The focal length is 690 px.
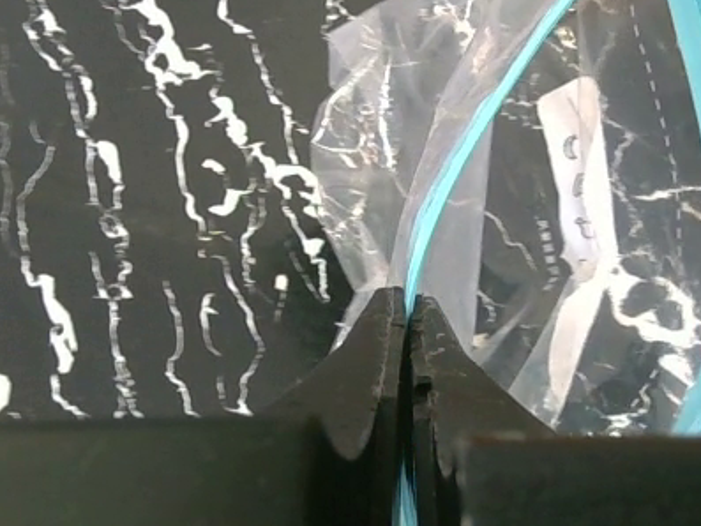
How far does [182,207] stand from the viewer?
33.0 cm

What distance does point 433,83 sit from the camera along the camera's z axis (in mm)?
280

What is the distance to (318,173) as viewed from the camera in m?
0.30

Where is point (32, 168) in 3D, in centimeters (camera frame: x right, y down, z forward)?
(-16.6, -5.0, 37.7)

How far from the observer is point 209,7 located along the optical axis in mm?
342

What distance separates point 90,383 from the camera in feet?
1.10

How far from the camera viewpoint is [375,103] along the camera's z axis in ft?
0.96

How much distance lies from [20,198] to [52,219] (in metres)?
0.03

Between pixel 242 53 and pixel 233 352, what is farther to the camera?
pixel 242 53

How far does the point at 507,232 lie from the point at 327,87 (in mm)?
109

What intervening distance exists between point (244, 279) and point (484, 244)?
111 millimetres

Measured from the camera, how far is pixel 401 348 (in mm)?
111

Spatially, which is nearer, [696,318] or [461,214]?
[696,318]

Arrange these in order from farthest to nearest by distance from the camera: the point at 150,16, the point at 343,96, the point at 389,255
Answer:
1. the point at 150,16
2. the point at 343,96
3. the point at 389,255

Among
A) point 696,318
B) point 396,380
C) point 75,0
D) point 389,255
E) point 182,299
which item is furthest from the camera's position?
point 75,0

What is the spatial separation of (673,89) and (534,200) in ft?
0.21

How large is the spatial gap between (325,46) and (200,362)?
0.15m

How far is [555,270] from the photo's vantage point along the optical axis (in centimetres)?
24.7

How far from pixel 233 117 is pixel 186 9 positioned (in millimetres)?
70

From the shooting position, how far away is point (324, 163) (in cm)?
30.0

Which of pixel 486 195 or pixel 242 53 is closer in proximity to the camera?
pixel 486 195

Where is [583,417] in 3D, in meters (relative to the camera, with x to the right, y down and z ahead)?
(0.082, 0.054, 0.239)

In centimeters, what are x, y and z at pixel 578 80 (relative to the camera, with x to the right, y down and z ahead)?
(8.6, -6.9, 25.0)
